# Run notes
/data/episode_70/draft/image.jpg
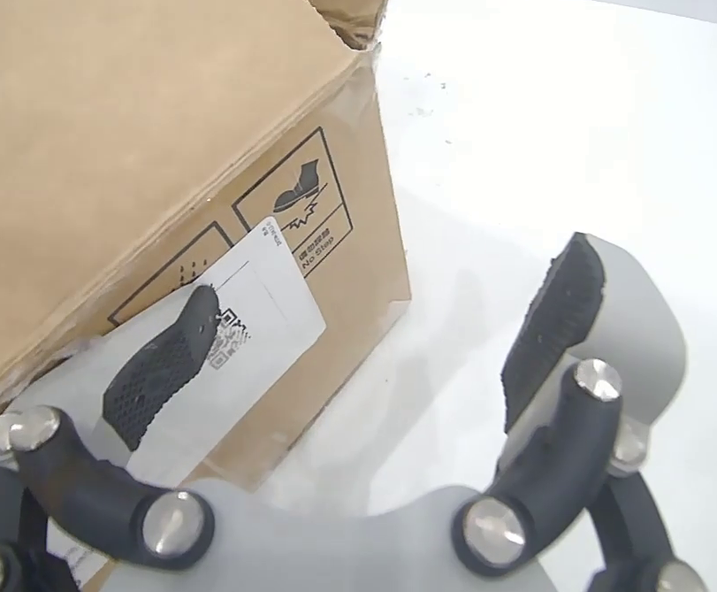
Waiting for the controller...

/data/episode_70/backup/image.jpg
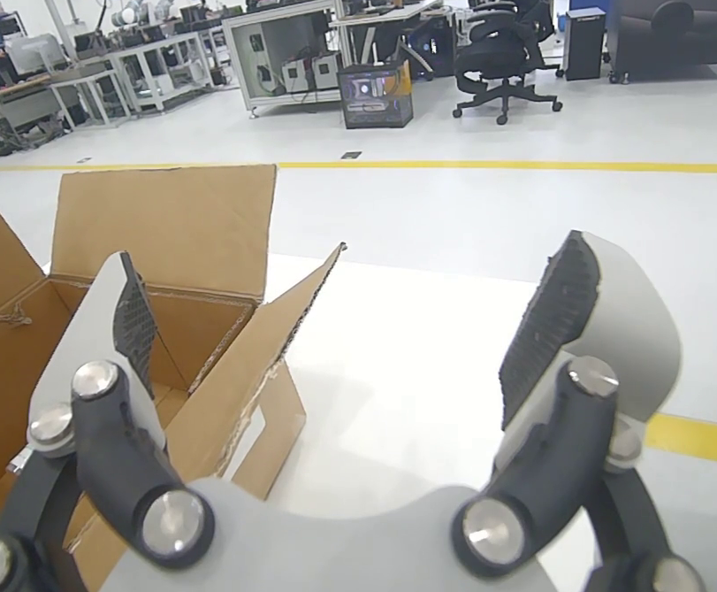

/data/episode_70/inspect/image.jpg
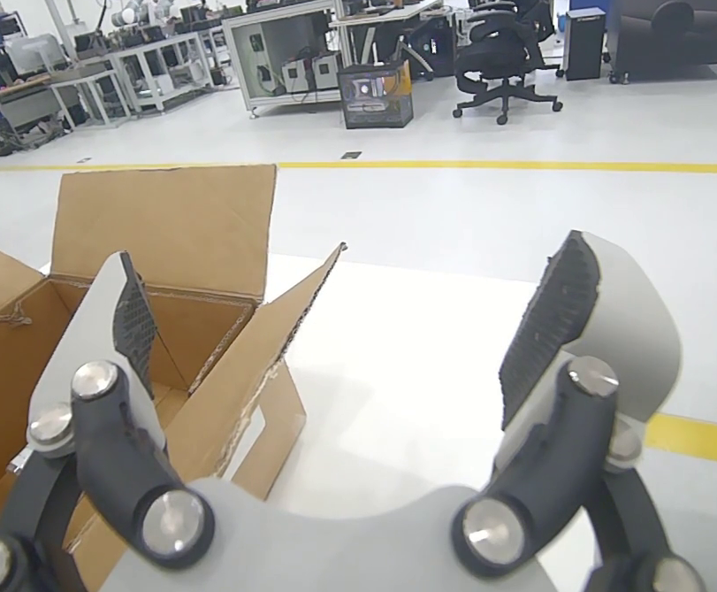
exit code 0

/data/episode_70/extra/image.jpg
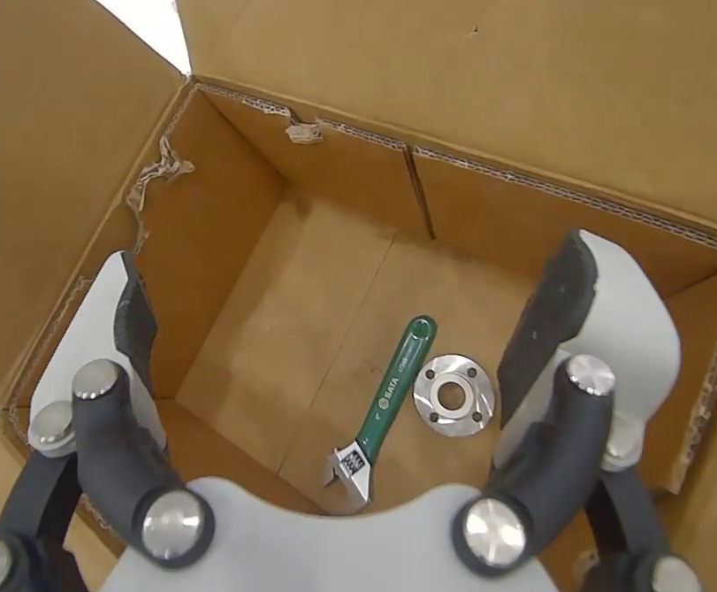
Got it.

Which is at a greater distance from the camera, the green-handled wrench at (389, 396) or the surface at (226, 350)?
The surface at (226, 350).

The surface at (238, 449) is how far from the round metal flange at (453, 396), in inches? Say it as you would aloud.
Seven inches.

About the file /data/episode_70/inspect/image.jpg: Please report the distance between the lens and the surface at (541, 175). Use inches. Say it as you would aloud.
Eighty-two inches.

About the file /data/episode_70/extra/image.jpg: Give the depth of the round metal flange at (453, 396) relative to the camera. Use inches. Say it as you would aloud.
Twelve inches.

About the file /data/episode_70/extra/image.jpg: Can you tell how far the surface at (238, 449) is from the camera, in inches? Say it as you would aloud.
Fourteen inches.

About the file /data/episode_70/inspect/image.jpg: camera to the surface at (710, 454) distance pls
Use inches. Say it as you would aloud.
Thirty-eight inches.

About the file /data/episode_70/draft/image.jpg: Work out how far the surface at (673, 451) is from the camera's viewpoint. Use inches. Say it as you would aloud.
Eight inches.

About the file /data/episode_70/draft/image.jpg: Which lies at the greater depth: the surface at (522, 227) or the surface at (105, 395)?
The surface at (522, 227).

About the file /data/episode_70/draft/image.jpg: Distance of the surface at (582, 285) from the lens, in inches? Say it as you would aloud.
Three inches.

